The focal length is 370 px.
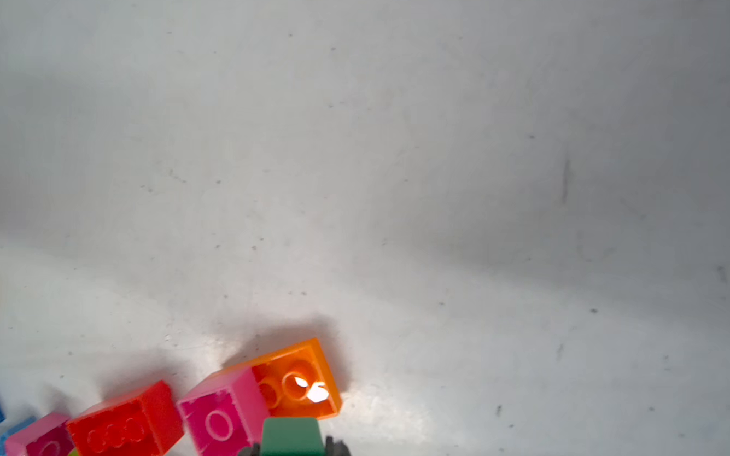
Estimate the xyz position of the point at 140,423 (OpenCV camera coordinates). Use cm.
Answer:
(-11.6, 9.5, 16.6)

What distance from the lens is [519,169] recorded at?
0.494 ft

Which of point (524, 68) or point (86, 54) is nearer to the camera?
point (524, 68)

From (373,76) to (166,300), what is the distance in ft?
0.48

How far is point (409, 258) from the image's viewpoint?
0.16m

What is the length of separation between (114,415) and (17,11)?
0.727 ft

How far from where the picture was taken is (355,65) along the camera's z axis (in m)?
0.16

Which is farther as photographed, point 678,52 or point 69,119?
point 69,119

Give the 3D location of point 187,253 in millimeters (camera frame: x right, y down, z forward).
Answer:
(-92, 12, 177)

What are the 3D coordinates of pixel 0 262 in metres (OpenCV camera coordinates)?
(-0.243, 0.020, 0.202)

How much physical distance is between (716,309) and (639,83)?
0.07 meters

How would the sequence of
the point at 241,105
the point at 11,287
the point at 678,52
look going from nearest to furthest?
the point at 678,52 → the point at 241,105 → the point at 11,287

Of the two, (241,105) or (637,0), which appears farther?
(241,105)

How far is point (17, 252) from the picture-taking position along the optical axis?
19.9 cm

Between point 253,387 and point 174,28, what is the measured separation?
0.533 ft

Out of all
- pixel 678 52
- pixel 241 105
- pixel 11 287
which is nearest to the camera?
pixel 678 52

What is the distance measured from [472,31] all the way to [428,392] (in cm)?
13.3

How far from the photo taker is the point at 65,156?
186 millimetres

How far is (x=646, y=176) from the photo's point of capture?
145 millimetres

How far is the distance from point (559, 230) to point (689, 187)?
37 mm

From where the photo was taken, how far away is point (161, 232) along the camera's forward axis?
17.8 cm

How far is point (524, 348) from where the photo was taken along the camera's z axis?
155 mm

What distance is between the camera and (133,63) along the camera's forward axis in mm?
174
